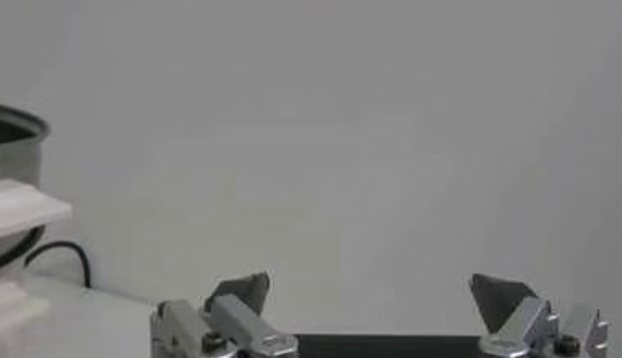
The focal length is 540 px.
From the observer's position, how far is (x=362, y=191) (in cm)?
54.6

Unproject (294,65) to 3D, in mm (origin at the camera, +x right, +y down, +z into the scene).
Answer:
(-16, -115, 550)

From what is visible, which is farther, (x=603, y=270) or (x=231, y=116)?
(x=231, y=116)

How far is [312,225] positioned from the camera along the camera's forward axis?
56.8 centimetres

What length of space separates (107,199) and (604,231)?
52.5cm

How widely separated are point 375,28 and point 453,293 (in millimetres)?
274

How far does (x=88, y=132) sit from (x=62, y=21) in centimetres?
12.5

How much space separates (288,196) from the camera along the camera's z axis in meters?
0.570

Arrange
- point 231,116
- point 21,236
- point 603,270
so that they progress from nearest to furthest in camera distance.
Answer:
1. point 21,236
2. point 603,270
3. point 231,116

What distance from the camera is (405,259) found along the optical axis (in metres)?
0.544

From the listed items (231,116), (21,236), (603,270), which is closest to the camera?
(21,236)

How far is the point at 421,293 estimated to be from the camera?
1.787 feet

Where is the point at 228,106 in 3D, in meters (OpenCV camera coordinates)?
(-0.087, -0.077, 0.578)

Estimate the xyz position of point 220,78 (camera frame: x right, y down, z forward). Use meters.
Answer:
(-0.096, -0.106, 0.576)

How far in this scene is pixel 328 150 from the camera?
0.550 metres

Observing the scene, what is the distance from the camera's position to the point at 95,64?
0.611m

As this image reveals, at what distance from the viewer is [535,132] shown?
48.9cm

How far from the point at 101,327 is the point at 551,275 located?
0.449 meters

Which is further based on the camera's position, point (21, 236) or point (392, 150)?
point (392, 150)

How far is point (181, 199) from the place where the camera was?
0.605 m

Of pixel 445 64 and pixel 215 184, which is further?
pixel 215 184

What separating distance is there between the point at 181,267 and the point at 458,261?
304 millimetres

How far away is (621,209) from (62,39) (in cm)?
60.8
